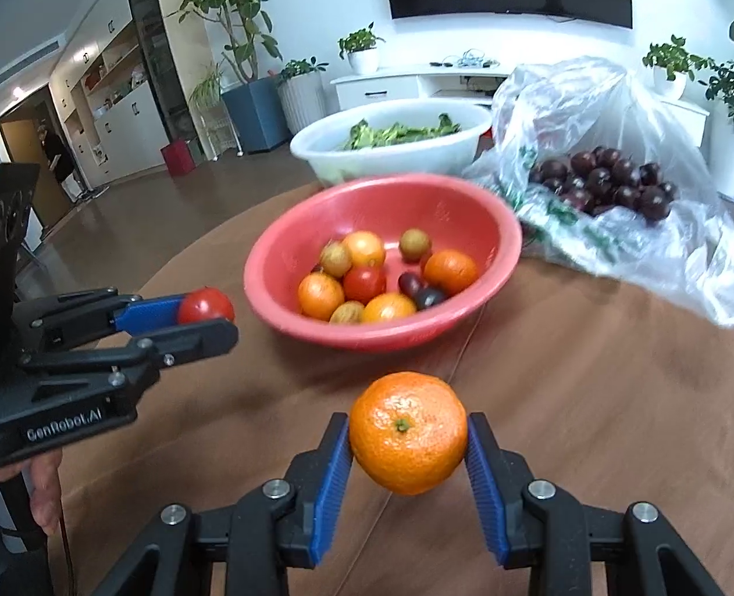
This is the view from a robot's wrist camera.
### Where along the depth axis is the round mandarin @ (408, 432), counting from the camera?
9.8 centimetres or so.

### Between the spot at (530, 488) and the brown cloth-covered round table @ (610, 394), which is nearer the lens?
The spot at (530, 488), it seems.

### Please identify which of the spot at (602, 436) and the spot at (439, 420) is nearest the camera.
That would be the spot at (439, 420).

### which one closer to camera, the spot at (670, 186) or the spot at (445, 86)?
the spot at (670, 186)

